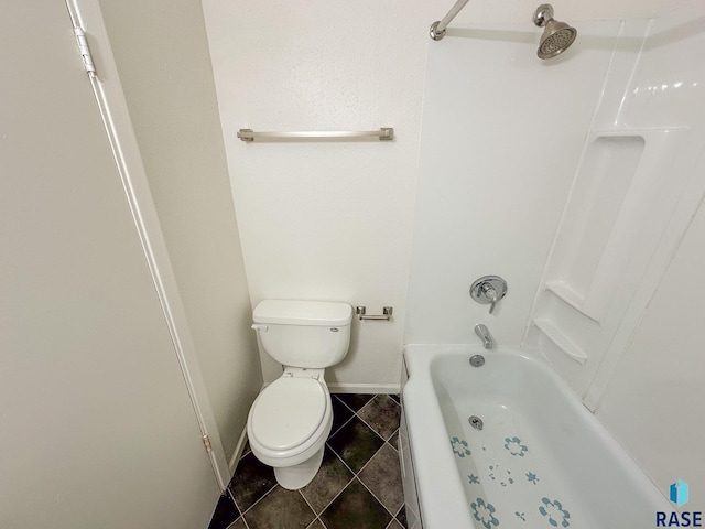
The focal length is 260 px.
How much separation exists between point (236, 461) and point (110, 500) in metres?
0.75

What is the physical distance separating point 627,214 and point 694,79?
398 mm

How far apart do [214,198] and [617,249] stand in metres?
1.56

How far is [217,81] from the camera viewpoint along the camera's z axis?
1064 mm

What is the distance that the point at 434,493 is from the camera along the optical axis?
831 millimetres

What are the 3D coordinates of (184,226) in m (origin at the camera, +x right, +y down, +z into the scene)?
(-0.58, -0.13, 0.91)

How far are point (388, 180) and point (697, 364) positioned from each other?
114 cm

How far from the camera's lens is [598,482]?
3.34 ft

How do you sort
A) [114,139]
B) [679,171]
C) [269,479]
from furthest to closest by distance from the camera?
[269,479] > [679,171] > [114,139]

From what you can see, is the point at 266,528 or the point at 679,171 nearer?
the point at 679,171

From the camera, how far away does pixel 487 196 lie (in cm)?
117

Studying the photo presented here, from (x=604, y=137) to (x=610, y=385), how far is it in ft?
3.11

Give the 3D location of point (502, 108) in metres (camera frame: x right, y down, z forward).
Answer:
(0.59, -0.61, 1.03)

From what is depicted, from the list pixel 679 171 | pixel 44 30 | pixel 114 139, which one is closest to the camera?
pixel 44 30

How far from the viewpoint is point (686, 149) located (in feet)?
2.58

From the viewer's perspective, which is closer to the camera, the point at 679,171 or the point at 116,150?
the point at 116,150

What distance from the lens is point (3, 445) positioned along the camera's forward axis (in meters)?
0.47

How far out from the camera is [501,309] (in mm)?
1388

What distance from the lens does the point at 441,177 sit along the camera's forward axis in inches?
45.4

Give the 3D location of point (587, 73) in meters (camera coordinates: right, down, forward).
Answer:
(0.87, -0.71, 0.98)

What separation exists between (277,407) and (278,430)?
0.11 meters

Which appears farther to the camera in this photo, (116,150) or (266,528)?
(266,528)

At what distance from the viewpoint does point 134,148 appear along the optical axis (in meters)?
0.69
